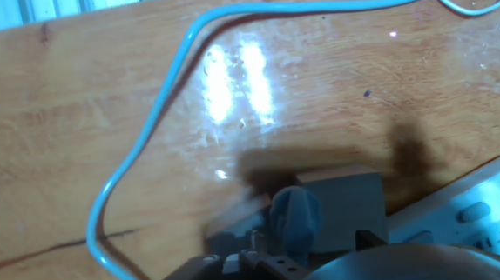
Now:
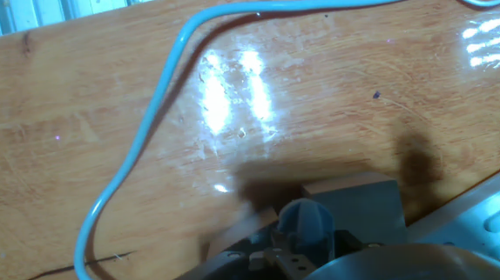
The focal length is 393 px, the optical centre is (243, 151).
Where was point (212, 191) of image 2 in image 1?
[213, 177]
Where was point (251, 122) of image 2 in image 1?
[250, 114]
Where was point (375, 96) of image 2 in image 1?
[365, 95]
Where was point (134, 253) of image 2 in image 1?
[140, 230]
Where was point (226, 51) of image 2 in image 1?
[230, 47]
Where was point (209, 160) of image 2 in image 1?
[211, 148]
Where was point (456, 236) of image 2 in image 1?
[431, 225]
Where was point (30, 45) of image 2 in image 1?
[48, 35]
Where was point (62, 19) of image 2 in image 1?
[78, 11]
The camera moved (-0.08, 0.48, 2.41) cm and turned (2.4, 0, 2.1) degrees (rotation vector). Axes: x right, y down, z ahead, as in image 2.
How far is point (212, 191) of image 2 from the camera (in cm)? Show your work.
Same point in image 1: (213, 177)
Lens distortion: small
Without the rotation = (213, 177) rotated by (-2.4, 0, -2.1) degrees = (214, 195)
Shift in y = 195 − 191 = 4 px, too small to triangulate
Depth by eye ≈ 27.6 cm
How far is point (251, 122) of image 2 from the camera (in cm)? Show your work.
Same point in image 1: (250, 114)
Lens distortion: small
Without the rotation = (250, 114) rotated by (-2.4, 0, -2.1) degrees = (249, 130)
Shift in y = 130 − 122 = 8 px, too small to triangulate
Depth by eye ≈ 27.5 cm
